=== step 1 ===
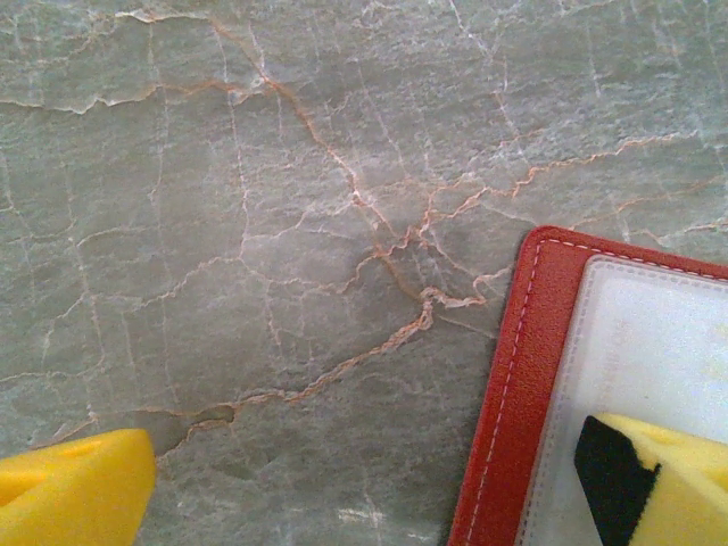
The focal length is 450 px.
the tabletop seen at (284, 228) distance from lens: 11cm
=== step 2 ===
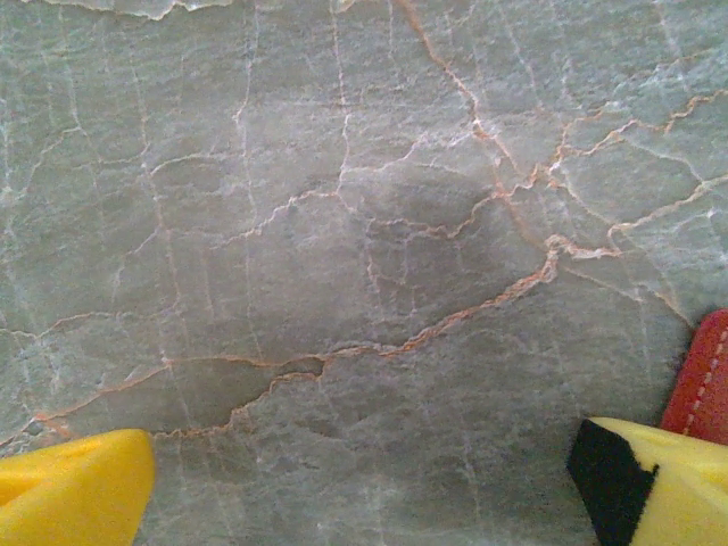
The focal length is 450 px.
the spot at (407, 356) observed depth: 10cm
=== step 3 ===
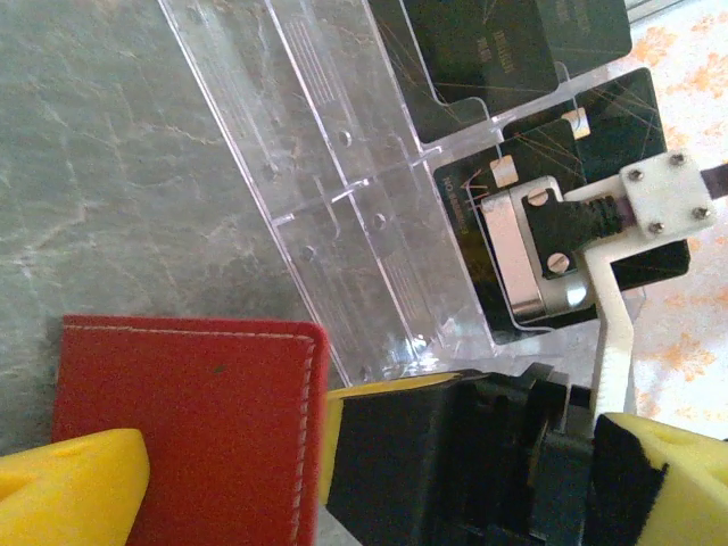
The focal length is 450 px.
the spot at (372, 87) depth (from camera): 18cm
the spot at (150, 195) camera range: 15cm
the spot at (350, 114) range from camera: 20cm
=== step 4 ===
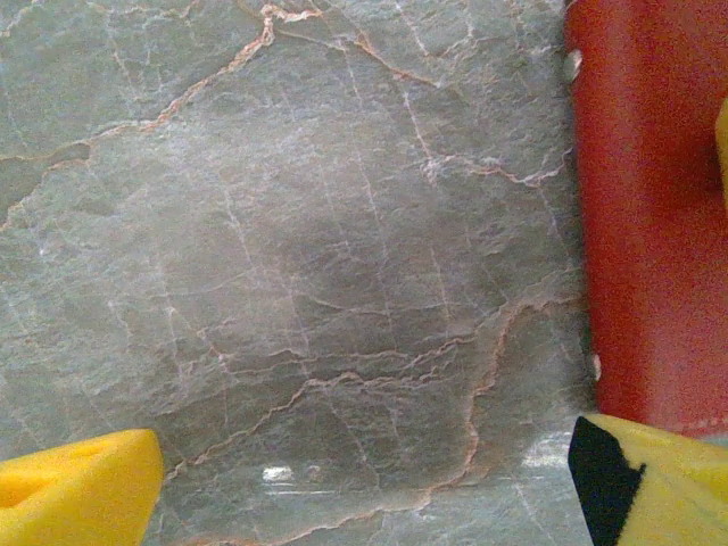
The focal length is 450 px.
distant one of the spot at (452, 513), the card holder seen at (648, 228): the spot at (452, 513)
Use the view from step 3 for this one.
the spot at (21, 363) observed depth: 12cm
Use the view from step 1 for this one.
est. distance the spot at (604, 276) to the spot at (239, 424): 9cm
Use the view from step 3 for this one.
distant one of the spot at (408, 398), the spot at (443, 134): the spot at (443, 134)
